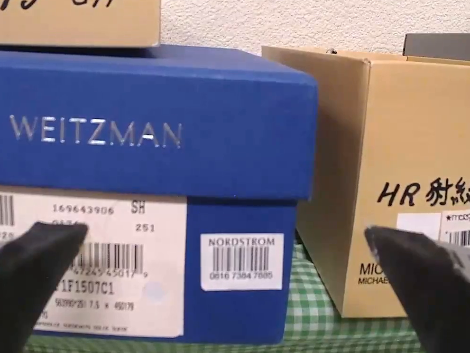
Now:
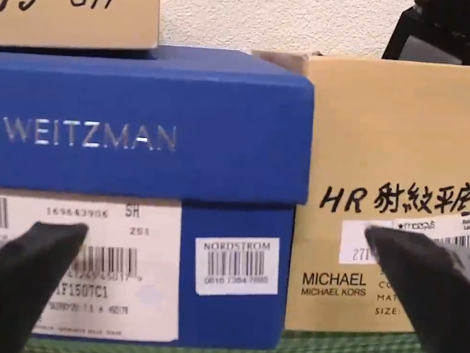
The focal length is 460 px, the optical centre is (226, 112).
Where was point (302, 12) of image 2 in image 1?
[301, 12]
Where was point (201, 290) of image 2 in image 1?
[206, 286]
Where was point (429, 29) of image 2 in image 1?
moved
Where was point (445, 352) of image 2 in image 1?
on the gripper
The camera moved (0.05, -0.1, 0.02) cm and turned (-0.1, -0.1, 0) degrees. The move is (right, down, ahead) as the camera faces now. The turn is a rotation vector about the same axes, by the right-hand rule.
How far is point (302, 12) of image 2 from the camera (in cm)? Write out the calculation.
In image 1: (301, 12)
Lens distortion: small
Corrected for the turn = (301, 12) rotated by (0.1, 0.1, 0) degrees = (302, 11)
Parallax in y = 11 - 12 = -1 px, too small to triangulate
Depth ~ 48.0 cm
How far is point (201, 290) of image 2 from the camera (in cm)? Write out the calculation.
In image 1: (206, 286)
Lens distortion: small
Corrected for the turn = (206, 286) rotated by (0.1, 0.1, 0) degrees = (207, 285)
Parallax in x = 207 - 201 = 6 px, too small to triangulate
Depth ~ 15.2 cm
